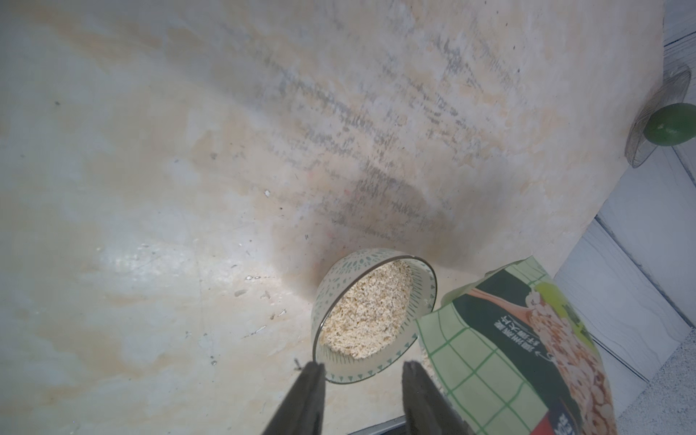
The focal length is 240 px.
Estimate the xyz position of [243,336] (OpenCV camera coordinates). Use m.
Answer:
(-0.093, 0.086, 0.205)

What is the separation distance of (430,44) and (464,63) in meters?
0.040

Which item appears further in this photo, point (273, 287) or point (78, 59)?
point (273, 287)

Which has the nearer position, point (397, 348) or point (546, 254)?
point (397, 348)

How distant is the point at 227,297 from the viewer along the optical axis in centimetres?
18.3

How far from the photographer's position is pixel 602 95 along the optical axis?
337mm

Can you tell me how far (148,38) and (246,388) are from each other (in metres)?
0.253

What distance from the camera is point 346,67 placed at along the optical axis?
0.157 m

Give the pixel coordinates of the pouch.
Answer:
(490, 357)

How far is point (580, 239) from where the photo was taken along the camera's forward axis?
575mm

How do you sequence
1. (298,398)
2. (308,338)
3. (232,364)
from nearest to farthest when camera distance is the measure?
(298,398) → (232,364) → (308,338)

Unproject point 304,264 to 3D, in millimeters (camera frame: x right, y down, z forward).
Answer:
(-42, 29, 206)

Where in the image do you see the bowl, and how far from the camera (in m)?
(338, 270), 0.184 m

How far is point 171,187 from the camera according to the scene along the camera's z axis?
13.7cm

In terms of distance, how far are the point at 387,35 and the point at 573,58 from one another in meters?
0.253

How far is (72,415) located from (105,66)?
20.6cm

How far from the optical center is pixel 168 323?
0.169m

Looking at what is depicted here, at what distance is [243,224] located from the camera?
16.6cm

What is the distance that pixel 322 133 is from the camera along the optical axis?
167mm
